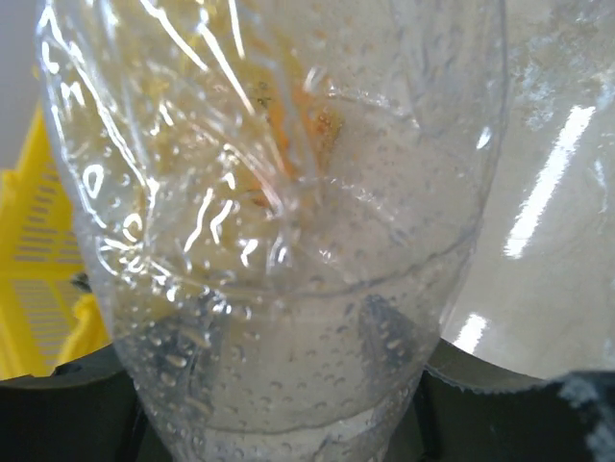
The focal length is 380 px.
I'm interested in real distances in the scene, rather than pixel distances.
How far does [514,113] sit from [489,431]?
1.264 ft

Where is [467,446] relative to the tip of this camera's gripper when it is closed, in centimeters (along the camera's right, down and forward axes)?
(3.1, 0.8, -9.2)

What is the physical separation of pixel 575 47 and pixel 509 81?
0.057 meters

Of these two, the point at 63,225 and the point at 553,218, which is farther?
the point at 63,225

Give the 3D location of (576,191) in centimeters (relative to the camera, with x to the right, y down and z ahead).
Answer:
(23.0, -3.8, 32.4)

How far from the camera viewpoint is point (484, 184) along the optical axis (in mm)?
369

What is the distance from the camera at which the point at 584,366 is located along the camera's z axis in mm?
303

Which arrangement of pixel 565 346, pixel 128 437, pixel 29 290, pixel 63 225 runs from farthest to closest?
pixel 63 225 → pixel 29 290 → pixel 565 346 → pixel 128 437

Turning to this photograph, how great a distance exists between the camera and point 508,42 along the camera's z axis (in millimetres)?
375

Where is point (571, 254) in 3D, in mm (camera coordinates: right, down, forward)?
(222, 18, 320)

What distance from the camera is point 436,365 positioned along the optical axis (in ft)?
0.249

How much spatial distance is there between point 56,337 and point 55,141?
25.5 cm

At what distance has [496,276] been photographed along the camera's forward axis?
0.351 m

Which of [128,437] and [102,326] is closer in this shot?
[128,437]

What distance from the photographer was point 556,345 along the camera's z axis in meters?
0.316

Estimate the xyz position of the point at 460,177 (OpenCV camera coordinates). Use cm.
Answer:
(14.6, -5.6, 37.0)

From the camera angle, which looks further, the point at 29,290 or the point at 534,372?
the point at 29,290

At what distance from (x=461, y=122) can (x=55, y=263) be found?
1.930ft

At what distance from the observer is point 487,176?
0.368 metres

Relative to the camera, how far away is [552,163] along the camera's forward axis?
1.110 feet

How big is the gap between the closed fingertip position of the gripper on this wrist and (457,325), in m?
0.271

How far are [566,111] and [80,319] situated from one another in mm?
460

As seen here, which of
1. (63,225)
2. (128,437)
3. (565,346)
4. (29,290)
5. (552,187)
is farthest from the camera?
(63,225)

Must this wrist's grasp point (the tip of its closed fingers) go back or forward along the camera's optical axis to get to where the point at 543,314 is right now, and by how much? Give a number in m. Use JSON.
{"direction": "forward", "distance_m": 0.177}

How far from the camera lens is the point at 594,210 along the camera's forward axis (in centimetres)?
31.5

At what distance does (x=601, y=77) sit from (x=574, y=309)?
20.4 centimetres

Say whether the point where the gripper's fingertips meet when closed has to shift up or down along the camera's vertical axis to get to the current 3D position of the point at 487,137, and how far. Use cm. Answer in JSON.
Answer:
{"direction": "up", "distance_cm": 12.0}
